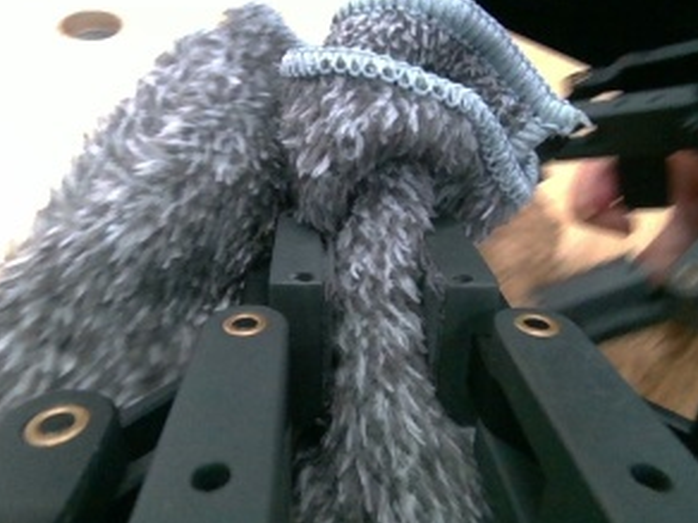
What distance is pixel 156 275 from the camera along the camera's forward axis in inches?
3.70

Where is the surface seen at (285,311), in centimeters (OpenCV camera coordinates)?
(-1.0, 0.8, 8.3)

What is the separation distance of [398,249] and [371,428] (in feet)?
0.104

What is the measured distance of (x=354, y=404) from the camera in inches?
3.19

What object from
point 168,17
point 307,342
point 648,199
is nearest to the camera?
point 307,342

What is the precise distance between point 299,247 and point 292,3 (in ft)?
1.328

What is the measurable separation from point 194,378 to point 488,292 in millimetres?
46

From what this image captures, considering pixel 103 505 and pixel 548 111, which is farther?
pixel 548 111

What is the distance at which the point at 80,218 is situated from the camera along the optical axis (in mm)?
92

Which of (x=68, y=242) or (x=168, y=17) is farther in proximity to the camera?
(x=168, y=17)

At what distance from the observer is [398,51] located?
0.104m

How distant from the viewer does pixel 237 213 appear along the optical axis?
0.103 metres

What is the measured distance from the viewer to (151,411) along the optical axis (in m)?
0.074

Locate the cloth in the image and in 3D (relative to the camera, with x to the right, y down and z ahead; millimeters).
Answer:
(182, 194), at (-31, -13, 96)

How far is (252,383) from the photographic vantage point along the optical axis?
64 millimetres

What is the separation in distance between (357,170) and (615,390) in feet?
0.183

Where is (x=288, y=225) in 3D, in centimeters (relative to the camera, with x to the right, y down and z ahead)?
(-1.2, -0.7, 10.1)

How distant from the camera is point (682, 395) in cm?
22.9
